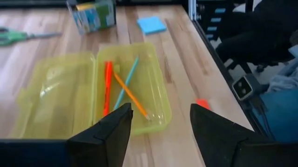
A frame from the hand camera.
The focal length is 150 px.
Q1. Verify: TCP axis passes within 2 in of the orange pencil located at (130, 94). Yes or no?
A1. no

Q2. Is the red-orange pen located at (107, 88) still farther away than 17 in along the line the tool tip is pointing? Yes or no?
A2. no

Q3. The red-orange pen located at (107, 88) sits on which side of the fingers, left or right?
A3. To line up with the red-orange pen located at (107, 88), the gripper must shift left.

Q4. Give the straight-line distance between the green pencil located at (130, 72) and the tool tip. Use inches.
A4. Straight-line range from the fingertips to the green pencil located at (130, 72): 10 in.

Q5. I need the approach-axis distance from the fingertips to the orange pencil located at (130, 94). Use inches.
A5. Projected onto the approach axis, the distance from the fingertips to the orange pencil located at (130, 94) comes to 8 in.

